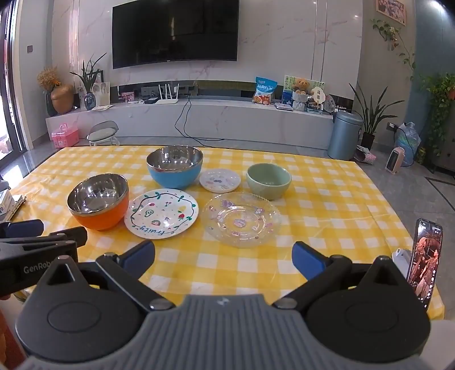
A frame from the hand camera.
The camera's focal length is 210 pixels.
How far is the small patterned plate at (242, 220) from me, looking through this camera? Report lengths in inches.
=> approx. 15.5in
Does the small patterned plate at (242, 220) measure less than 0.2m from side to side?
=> yes
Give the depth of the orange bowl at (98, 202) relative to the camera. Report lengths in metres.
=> approx. 0.377m
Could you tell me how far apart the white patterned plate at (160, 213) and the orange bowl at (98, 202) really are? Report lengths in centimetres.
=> approx. 13.3cm
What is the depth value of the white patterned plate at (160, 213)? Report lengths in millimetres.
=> approx. 398mm
